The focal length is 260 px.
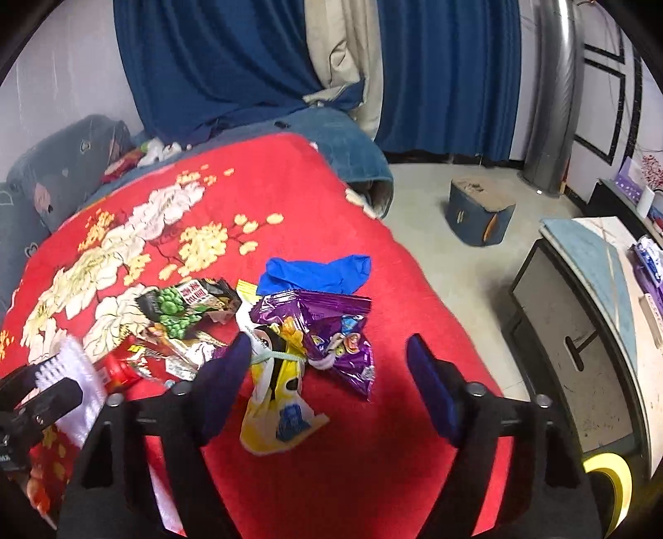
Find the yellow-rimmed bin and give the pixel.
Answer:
(607, 469)

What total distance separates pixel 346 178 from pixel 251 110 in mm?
873

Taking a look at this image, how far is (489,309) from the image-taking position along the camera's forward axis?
821mm

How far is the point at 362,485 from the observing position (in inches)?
3.95

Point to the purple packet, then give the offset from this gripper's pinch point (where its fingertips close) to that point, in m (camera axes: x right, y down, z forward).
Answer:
(332, 332), offset (0.000, -0.007, -0.006)

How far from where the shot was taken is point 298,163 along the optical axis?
35.8cm

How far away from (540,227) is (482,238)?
0.541 meters

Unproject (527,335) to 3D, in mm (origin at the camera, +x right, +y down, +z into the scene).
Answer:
(637, 203, 617)

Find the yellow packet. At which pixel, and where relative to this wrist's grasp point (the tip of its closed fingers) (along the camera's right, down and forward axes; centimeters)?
[278,419], offset (-2.7, 3.8, -1.7)

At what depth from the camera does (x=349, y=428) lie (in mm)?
125

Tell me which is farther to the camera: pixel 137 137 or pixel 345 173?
pixel 137 137

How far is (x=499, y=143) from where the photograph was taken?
146.0 cm

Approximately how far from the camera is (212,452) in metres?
0.113

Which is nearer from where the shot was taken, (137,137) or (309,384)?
(309,384)

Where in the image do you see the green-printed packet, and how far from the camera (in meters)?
(187,311), 0.155 meters

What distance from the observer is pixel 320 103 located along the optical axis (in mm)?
1142

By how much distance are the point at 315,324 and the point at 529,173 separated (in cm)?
228.8

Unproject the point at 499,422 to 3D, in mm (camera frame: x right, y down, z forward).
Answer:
(48, 43, 51)

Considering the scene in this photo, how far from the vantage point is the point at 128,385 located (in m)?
0.135

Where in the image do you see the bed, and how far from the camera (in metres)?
(290, 199), 0.287 metres

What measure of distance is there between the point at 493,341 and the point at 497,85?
1723 millimetres

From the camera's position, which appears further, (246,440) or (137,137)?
(137,137)

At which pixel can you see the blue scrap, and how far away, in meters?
(319, 272), 0.168 meters
